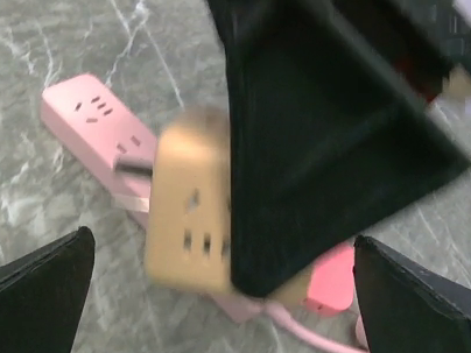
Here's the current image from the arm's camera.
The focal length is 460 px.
Question: If I drag the pink power strip @ (97, 128) straight toward the tan socket cube @ (188, 239), which way does it move in the image, left or right? Return JSON.
Answer: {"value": "right"}

Question: For someone standing behind the camera and looking the same way, is the pink power strip @ (97, 128) to their left or right? Return JSON.
Answer: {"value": "left"}

Question: Which would a lidar pulse from the camera bounce back from sooner: the pink power strip @ (97, 128) or the tan socket cube @ (188, 239)? Return JSON.
Answer: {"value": "the tan socket cube"}

Question: Under the convention that brightness falls off with distance from the lens in a depth image, which object shows up more brightly, the pink power strip @ (97, 128) or the tan socket cube @ (188, 239)? Return JSON.
Answer: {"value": "the tan socket cube"}

